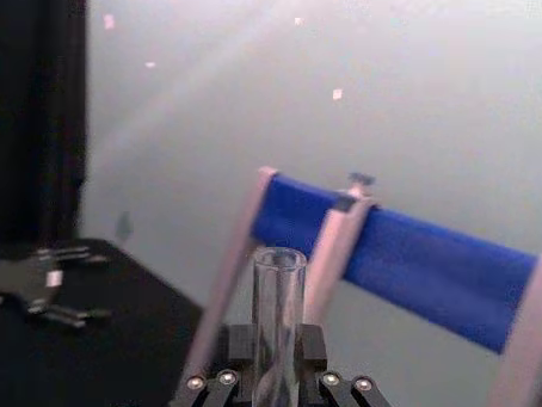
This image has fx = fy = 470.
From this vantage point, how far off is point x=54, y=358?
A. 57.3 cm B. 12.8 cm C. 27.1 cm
A. 57.3 cm

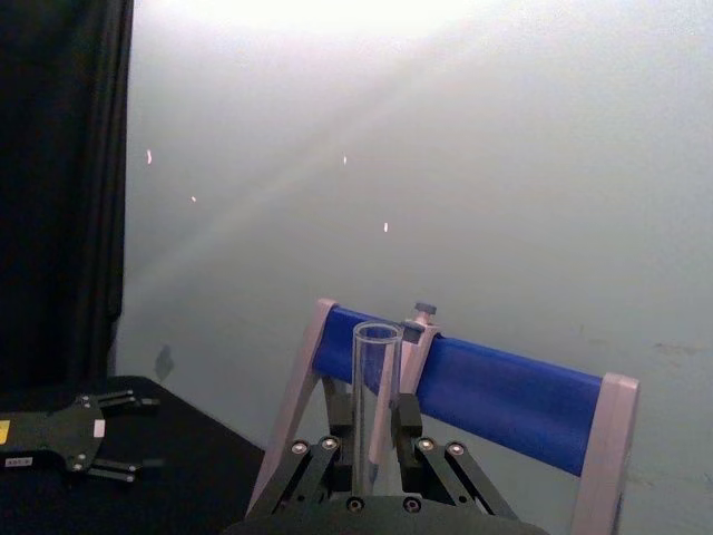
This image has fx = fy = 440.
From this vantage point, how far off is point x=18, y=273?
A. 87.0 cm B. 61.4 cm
A. 87.0 cm

